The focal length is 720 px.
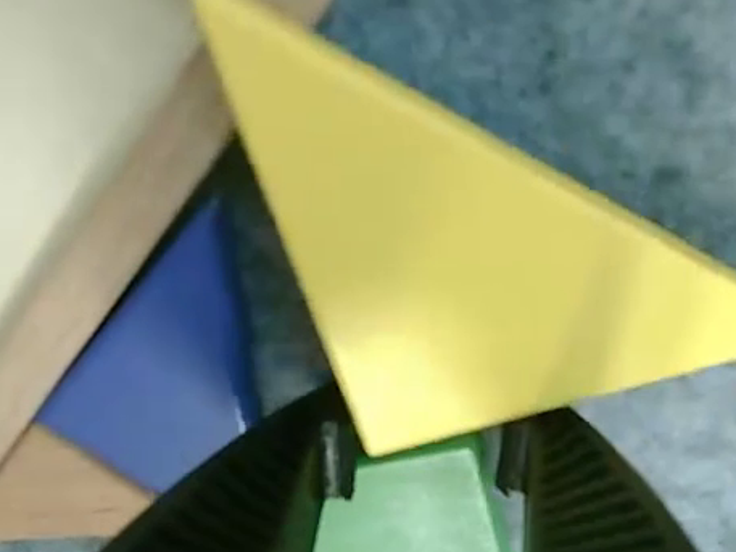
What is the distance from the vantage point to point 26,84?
0.101m

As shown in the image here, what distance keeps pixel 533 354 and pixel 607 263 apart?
0.63 inches

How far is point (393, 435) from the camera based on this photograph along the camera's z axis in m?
0.103

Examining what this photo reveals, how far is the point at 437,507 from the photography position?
120mm

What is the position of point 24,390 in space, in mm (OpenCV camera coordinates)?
(-53, 18, 116)

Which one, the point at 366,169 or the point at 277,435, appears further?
the point at 277,435

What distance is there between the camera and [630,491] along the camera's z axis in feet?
0.306

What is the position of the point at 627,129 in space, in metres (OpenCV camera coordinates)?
(0.036, -0.021, 0.100)

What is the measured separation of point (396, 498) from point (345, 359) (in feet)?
0.117

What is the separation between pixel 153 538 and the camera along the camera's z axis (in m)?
0.088

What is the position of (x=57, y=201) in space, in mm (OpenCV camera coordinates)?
(-45, -11, 109)

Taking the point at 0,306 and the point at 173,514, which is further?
the point at 0,306

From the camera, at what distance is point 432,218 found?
0.292 ft

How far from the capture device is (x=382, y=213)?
89 mm

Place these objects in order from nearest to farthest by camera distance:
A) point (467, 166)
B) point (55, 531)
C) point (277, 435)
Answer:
point (467, 166)
point (277, 435)
point (55, 531)

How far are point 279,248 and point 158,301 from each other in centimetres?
1.9

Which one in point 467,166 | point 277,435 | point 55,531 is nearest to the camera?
point 467,166

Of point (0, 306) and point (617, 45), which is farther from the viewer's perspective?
point (0, 306)

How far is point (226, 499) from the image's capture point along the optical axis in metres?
0.095

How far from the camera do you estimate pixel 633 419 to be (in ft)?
0.395

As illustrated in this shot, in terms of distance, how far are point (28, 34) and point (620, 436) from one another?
109mm

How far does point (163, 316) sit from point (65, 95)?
3.3cm

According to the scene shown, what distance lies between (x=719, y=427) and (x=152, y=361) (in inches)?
3.65
